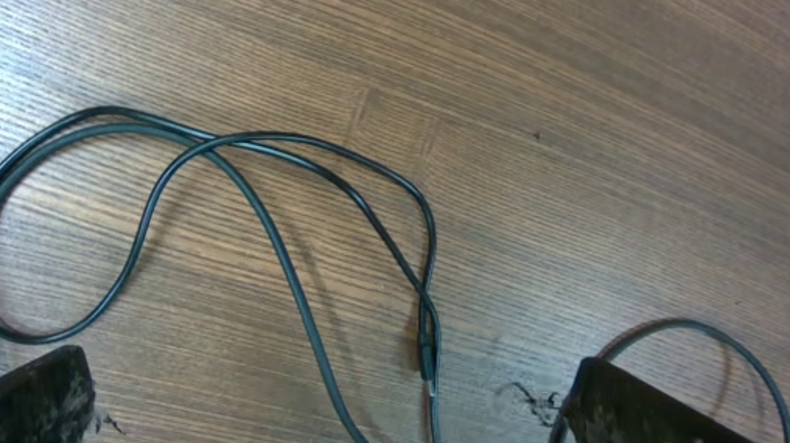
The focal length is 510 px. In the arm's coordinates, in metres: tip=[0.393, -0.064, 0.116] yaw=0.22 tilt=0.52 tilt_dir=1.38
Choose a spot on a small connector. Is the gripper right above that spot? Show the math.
Small connector: at (425, 347)
Spot straight below the gripper: (269, 281)
Error right in the picture ≈ 0.073 m
Error up in the picture ≈ -0.032 m
Picture right, in the arm's axes = (cos(yaw), sin(yaw)) = (cos(0.22), sin(0.22)) = (0.976, 0.218)
Picture up, in the arm's axes = (-sin(yaw), cos(yaw)) = (-0.218, 0.976)
Move = error right × picture right + error up × picture up = 0.073 × (0.976, 0.218) + (-0.032) × (-0.218, 0.976) = (0.078, -0.015) m
Goal = tip + move = (0.393, -0.064) + (0.078, -0.015) = (0.471, -0.079) m
Distance to move = √(0.078² + (-0.015)²) = 0.079 m
Lined up (within 0.02 m)? 0.079 ≥ 0.02, so no
